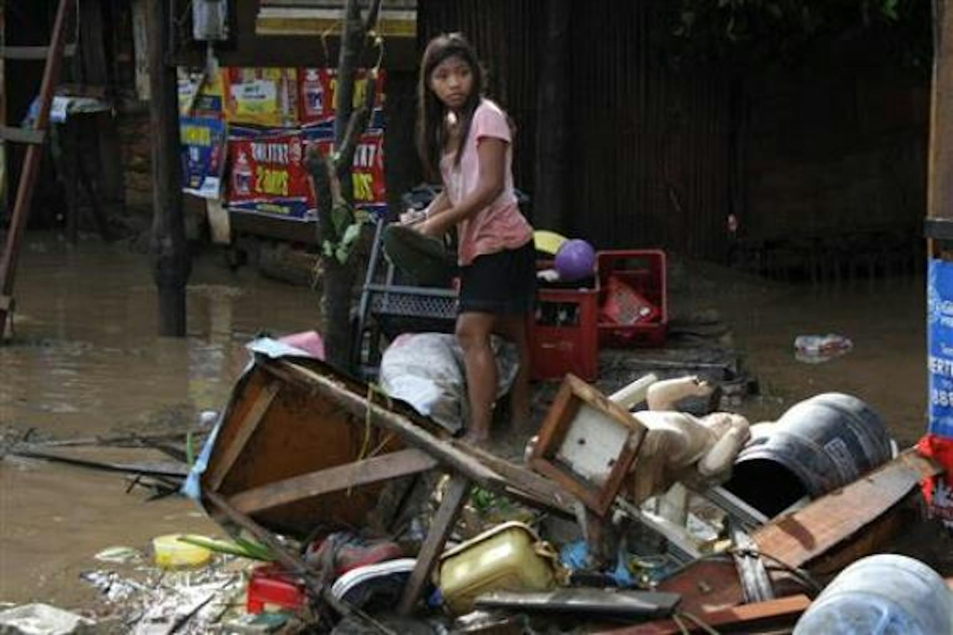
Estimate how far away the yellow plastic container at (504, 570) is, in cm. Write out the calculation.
Endpoints: (438, 590), (555, 556)
Physical span ≈ 33.3 cm
Apparent span = √((555 − 438)² + (590 − 556)²) = 122 px
Focal length ≈ 3050 px
Distance from the camera = focal length × physical span ÷ apparent span = 3050 × 33.3 ÷ 122 = 832.5 cm
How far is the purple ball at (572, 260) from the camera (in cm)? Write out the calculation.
Endpoints: (574, 238), (574, 281)
Physical span ≈ 20.1 cm
Apparent span = 281 − 238 = 43 px
Distance from the camera = focal length × physical span ÷ apparent span = 3050 × 20.1 ÷ 43 = 1425.7 cm
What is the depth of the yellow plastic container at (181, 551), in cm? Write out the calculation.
Endpoints: (152, 554), (211, 551)
Physical span ≈ 20.2 cm
Apparent span = √((211 − 152)² + (554 − 551)²) = 59 px
Distance from the camera = focal length × physical span ÷ apparent span = 3050 × 20.2 ÷ 59 = 1044.2 cm
